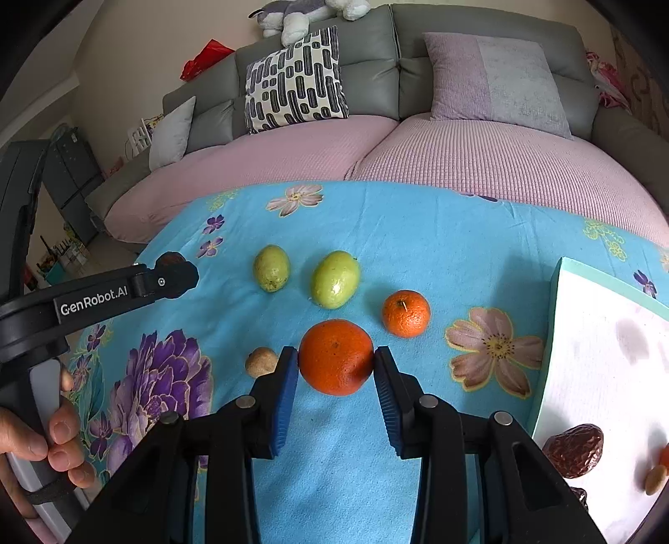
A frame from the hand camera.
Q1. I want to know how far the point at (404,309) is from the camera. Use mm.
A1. 169 millimetres

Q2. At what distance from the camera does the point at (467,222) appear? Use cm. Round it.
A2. 24 centimetres

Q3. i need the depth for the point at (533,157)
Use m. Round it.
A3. 0.31 metres

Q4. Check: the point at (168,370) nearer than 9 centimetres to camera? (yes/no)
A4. no

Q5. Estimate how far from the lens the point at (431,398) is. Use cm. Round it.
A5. 7 centimetres

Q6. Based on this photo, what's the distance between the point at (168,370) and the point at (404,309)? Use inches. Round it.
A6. 9 inches

